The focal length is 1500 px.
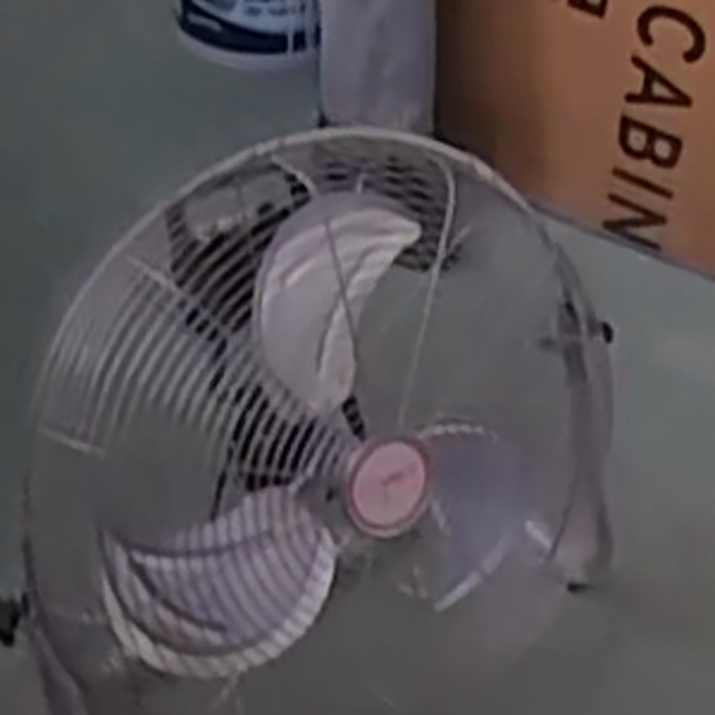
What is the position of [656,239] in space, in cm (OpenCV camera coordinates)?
(34.3, -13.5, 170.6)

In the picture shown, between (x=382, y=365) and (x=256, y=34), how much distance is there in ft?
2.639

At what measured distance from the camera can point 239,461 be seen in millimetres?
1080

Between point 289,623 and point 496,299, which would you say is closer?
point 289,623

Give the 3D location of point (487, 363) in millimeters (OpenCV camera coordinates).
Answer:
(109, 5, 1255)

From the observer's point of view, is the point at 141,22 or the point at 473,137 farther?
the point at 141,22

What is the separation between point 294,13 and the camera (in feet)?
6.239

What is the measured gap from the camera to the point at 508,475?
3.796 feet

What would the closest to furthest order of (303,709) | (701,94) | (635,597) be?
1. (303,709)
2. (635,597)
3. (701,94)

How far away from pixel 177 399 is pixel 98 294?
0.094 meters

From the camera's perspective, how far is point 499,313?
4.053 ft

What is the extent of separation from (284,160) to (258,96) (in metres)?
1.026

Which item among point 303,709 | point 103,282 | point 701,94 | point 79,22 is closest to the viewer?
point 103,282

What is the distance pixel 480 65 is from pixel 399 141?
25.84 inches

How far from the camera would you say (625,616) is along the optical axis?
1.330 metres

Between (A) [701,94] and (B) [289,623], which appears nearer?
(B) [289,623]

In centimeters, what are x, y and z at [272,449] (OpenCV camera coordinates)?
(-6.0, 6.5, 107.8)

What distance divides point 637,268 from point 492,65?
0.285 metres

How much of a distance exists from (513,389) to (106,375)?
0.373m

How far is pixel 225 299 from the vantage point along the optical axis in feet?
3.469

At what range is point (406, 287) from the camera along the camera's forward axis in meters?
1.218

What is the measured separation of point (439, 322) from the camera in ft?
4.059

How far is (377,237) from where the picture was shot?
1.045m
